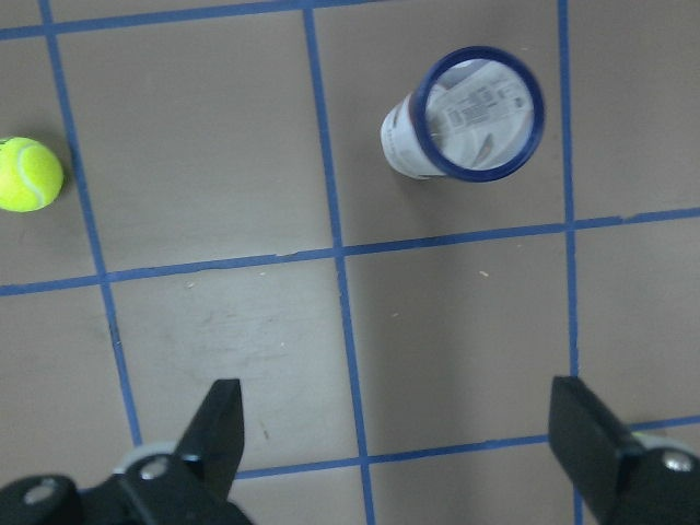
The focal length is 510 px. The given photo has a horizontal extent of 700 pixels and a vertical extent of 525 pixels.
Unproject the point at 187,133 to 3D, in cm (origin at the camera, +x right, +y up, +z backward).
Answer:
(-16.5, 12.2, -49.2)

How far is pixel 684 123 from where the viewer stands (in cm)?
51.4

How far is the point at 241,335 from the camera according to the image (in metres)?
0.533

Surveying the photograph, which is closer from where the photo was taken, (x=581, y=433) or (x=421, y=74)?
(x=581, y=433)

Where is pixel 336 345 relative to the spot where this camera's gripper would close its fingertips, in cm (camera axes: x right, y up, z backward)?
(-3.5, -5.0, -38.1)

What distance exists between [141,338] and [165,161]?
0.184 metres

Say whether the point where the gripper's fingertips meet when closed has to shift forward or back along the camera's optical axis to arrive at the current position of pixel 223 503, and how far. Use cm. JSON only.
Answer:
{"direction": "back", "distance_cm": 7.8}

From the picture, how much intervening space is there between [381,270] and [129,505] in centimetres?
44.3

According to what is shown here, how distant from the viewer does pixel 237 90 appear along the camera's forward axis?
0.487 m

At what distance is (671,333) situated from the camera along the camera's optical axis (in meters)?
0.558

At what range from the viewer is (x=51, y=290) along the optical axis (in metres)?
0.514

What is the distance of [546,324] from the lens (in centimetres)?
54.8

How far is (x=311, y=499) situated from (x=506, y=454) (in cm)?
22.6

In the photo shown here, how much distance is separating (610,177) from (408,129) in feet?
0.902

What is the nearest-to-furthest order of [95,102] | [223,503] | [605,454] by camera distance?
[223,503] → [605,454] → [95,102]

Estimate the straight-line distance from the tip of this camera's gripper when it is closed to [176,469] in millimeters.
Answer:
77

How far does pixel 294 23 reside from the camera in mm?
478

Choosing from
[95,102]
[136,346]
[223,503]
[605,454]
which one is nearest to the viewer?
[223,503]

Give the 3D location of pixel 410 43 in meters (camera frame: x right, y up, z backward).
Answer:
(0.049, 0.207, -0.486)

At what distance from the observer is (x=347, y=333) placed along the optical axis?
53.8cm

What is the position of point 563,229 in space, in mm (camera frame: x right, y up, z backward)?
(212, 33, -528)

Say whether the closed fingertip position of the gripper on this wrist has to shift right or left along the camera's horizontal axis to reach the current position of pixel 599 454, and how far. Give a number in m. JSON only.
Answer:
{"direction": "right", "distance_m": 0.042}

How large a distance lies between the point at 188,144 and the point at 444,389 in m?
0.366

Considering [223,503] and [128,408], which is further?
[128,408]

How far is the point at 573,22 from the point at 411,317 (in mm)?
329

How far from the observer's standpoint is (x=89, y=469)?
0.554m

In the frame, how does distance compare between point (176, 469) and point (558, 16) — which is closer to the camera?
point (176, 469)
